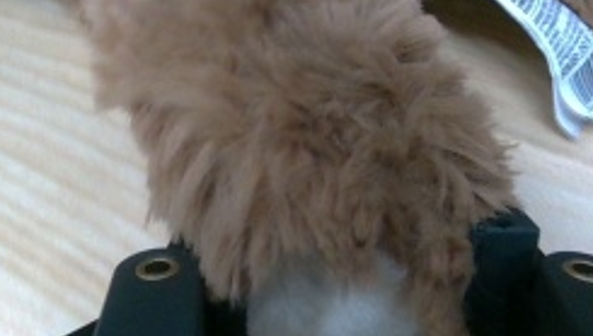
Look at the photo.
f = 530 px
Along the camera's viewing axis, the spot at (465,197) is 0.077 metres out.
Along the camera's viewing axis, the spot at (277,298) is 0.074 metres out.
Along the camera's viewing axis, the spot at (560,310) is 0.066 metres out.
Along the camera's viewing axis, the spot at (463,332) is 0.079 metres out.
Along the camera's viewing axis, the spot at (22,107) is 0.161 metres out.
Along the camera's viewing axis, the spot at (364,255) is 0.074 metres out.
